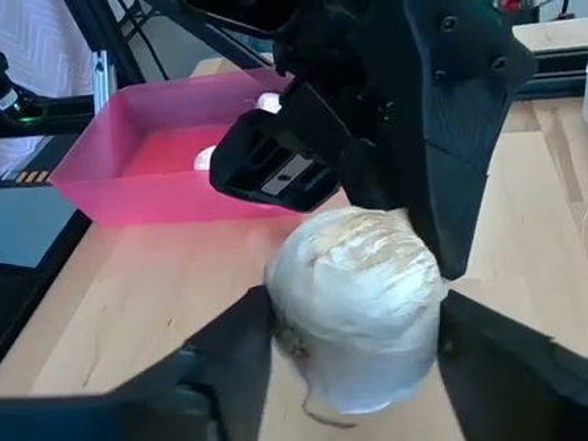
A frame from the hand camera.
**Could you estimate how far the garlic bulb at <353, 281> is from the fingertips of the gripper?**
13 mm.

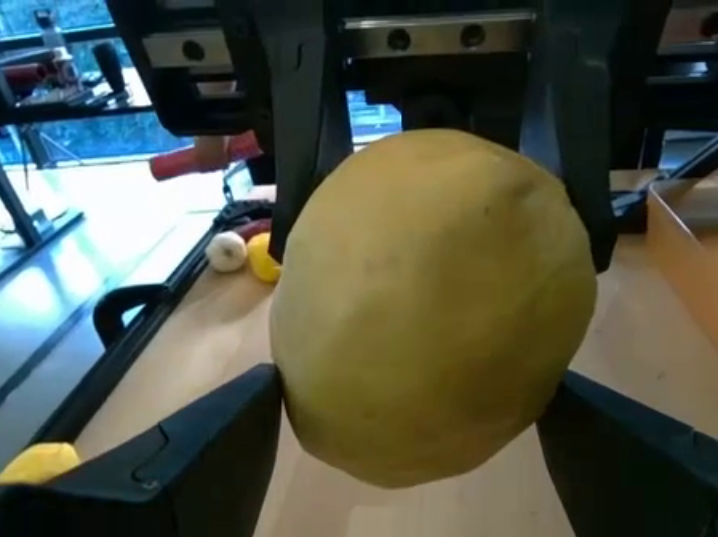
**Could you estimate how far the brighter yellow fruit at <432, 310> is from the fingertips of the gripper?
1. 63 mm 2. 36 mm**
2.

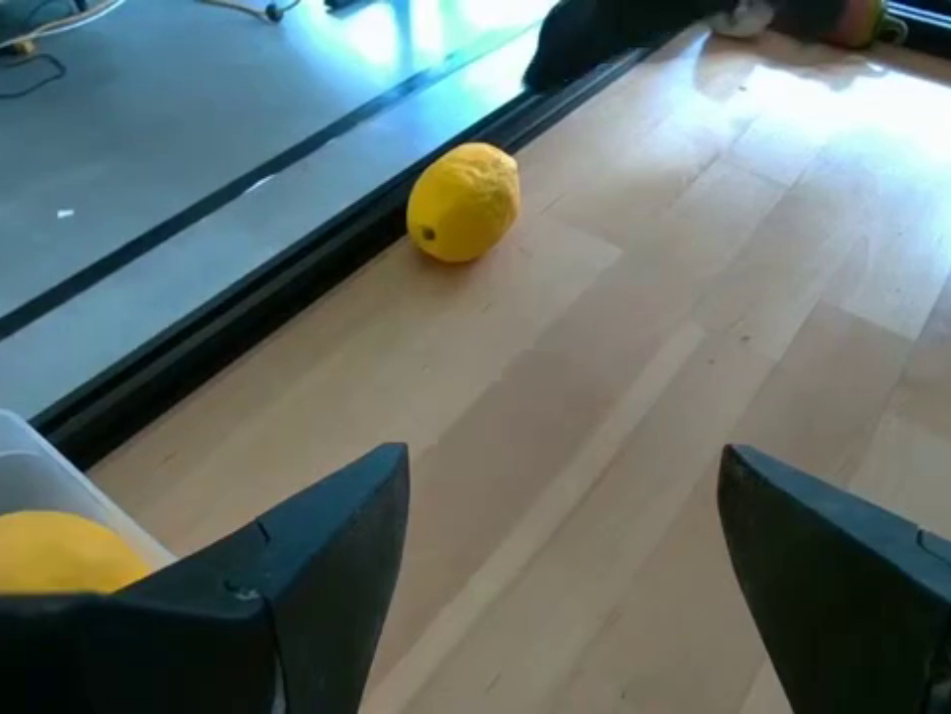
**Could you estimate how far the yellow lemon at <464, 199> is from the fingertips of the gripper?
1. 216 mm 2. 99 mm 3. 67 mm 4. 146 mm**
1.

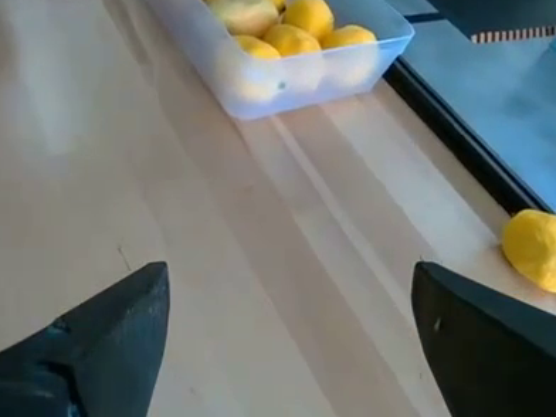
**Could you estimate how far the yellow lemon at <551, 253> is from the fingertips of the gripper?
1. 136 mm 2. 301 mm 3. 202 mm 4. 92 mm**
2.

